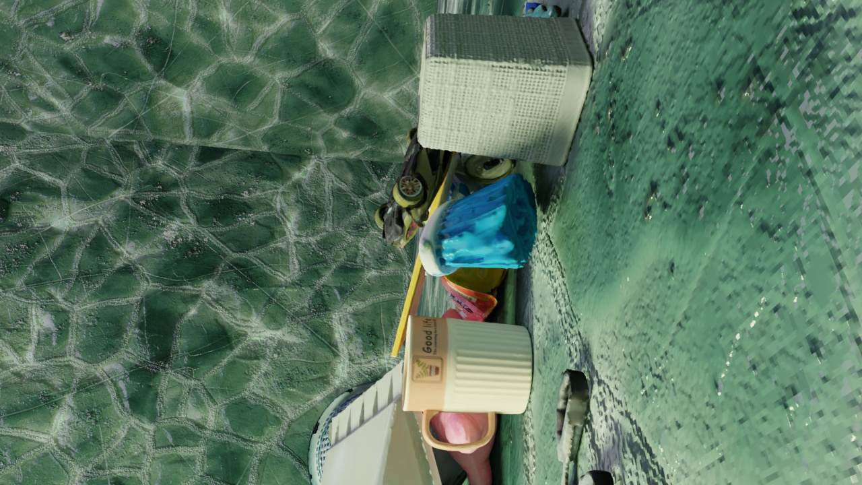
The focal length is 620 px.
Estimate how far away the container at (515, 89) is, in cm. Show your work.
Edges: (418, 89), (588, 89)
Actual size ≈ 13.0 cm
Size in pixels = 588 − 418 = 170 px
Depth = focal length × actual size ÷ size in pixels = 620 × 13.0 ÷ 170 = 47.4 cm
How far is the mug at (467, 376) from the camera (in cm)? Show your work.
Edges: (466, 320), (466, 453)
Actual size ≈ 11.7 cm
Size in pixels = 453 − 320 = 133 px
Depth = focal length × actual size ÷ size in pixels = 620 × 11.7 ÷ 133 = 54.5 cm
